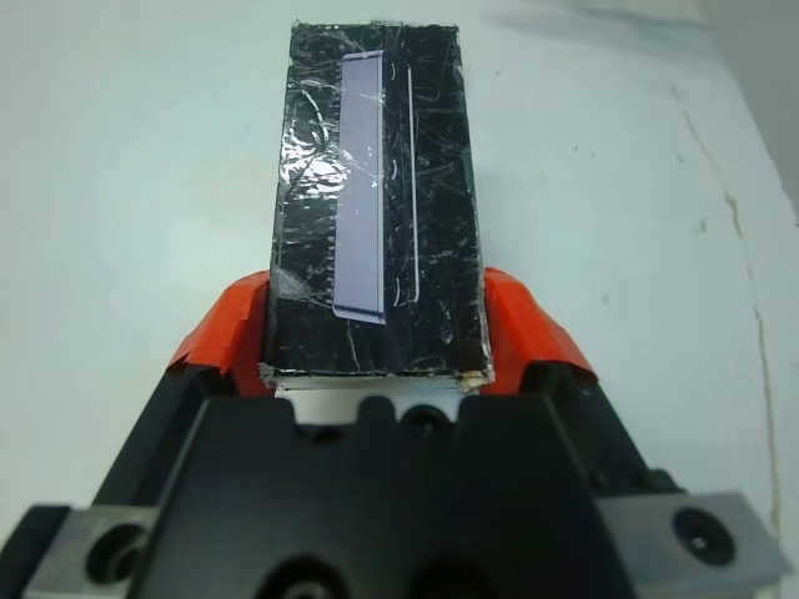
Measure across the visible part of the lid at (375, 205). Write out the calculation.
True span ≈ 5.9 cm
Opposite edges: (276, 205), (476, 207)
Span in pixels = sqrt((476 - 276)^2 + (207 - 205)^2) = 200 px
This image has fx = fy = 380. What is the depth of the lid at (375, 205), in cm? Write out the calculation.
Distance from the camera = focal length * true span / span in pixels = 380 * 5.9 / 200 = 11.2 cm
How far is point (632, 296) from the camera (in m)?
0.163
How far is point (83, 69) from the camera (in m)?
0.203
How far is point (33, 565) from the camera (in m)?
0.046
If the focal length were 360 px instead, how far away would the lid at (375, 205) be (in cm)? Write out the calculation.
Distance from the camera = focal length * true span / span in pixels = 360 * 5.9 / 200 = 10.6 cm
